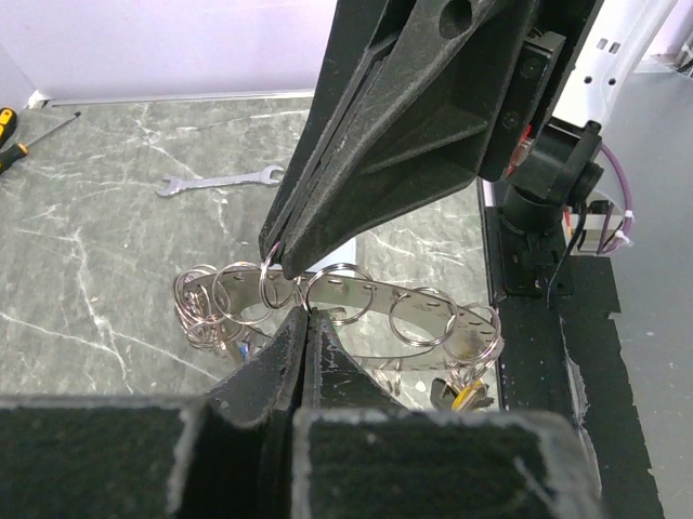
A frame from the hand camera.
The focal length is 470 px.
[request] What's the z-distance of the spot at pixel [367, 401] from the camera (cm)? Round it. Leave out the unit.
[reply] 8
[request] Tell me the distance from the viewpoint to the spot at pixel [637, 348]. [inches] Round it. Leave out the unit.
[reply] 18
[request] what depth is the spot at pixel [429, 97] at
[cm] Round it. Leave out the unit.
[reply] 14
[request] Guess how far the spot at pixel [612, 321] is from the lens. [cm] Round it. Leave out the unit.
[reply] 47
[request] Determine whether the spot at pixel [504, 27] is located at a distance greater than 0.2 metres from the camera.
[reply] no
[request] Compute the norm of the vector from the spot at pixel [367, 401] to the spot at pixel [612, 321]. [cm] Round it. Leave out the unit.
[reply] 47
